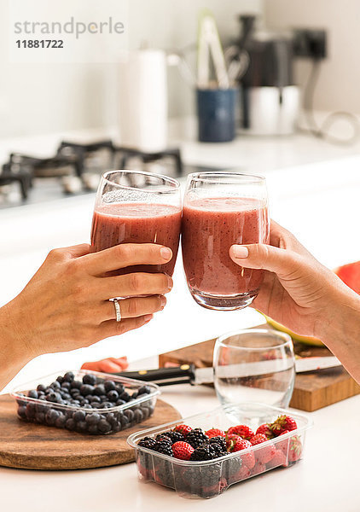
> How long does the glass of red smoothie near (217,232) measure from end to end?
14 centimetres
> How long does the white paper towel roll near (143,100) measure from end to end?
20 centimetres
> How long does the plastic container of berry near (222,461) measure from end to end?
19 centimetres
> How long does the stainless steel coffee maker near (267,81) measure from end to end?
26 centimetres
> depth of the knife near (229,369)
149 centimetres
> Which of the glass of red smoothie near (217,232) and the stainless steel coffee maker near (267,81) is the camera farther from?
the stainless steel coffee maker
